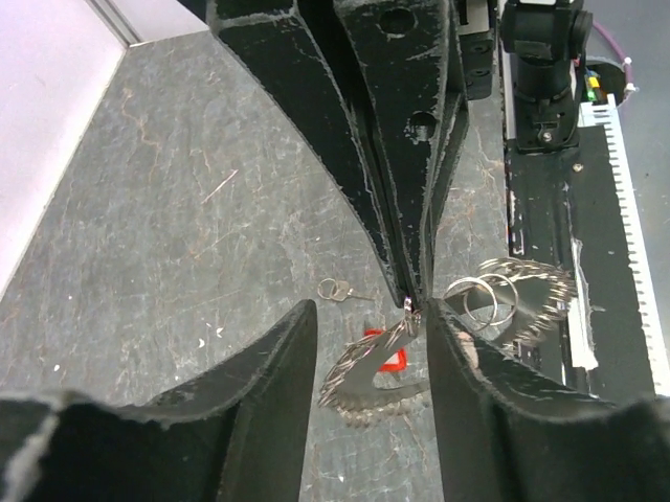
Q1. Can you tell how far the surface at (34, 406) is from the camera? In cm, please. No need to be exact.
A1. 4 centimeters

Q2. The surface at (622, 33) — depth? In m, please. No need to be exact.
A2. 0.56 meters

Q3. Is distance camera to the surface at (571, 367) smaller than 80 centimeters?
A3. Yes

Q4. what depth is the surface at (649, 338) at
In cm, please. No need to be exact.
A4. 39 centimeters

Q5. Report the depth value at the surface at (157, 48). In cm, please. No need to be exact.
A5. 89 centimeters

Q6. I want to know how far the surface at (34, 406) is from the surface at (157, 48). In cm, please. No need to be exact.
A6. 100 centimeters

